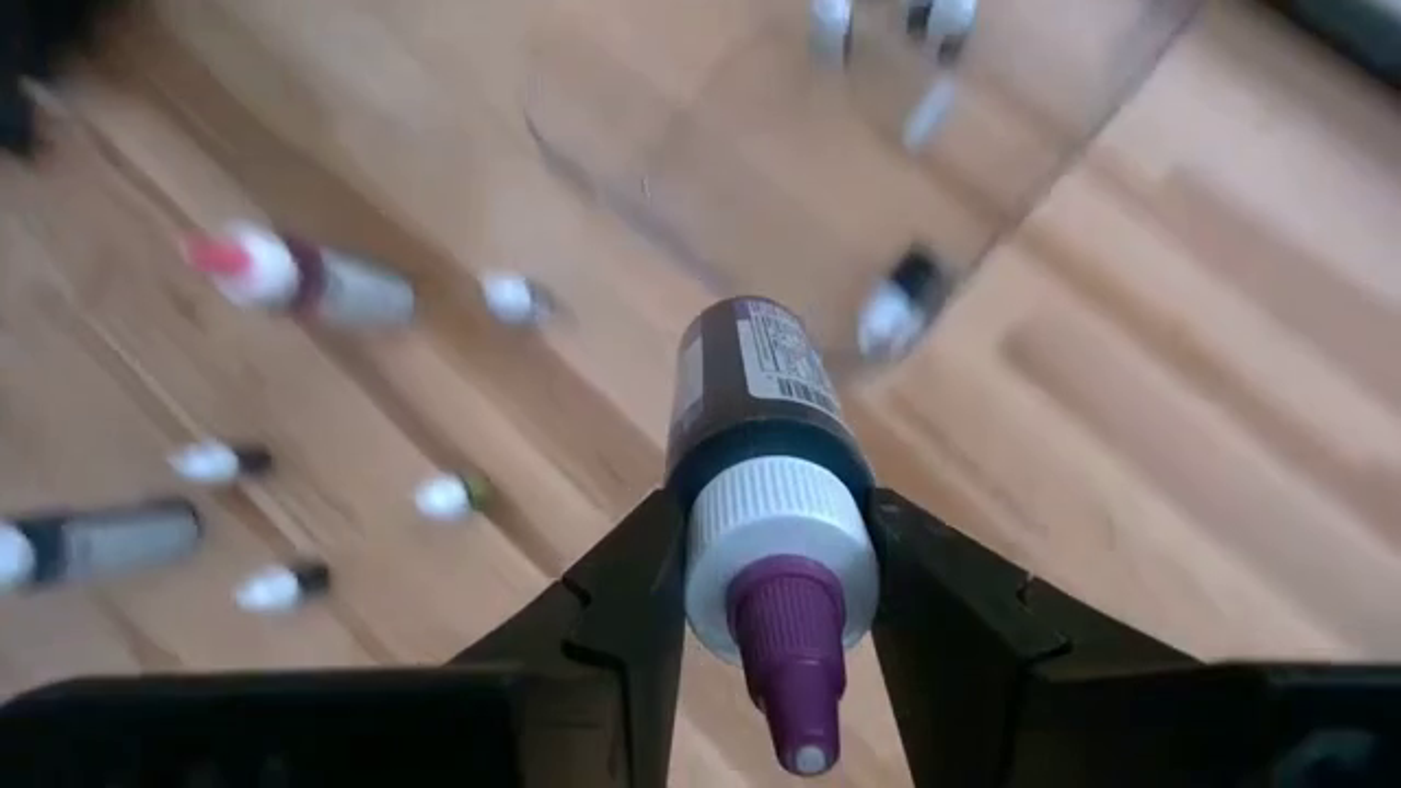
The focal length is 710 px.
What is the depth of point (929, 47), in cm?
33.1
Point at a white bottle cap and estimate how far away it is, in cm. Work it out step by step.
Pixel: (16, 550)
Opposite edges: (17, 528), (17, 587)
Apparent size = 587 - 528 = 59 px
Actual size ≈ 2.6 cm
Depth = focal length · actual size / apparent size = 710 · 2.6 / 59 = 31.3 cm
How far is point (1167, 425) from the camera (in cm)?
30.6
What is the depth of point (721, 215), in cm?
34.5
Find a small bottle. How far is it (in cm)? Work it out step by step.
Pixel: (274, 272)
Opposite edges: (290, 312), (310, 243)
Apparent size = √((310 - 290)² + (312 - 243)²) = 72 px
Actual size ≈ 3.1 cm
Depth = focal length · actual size / apparent size = 710 · 3.1 / 72 = 30.6 cm
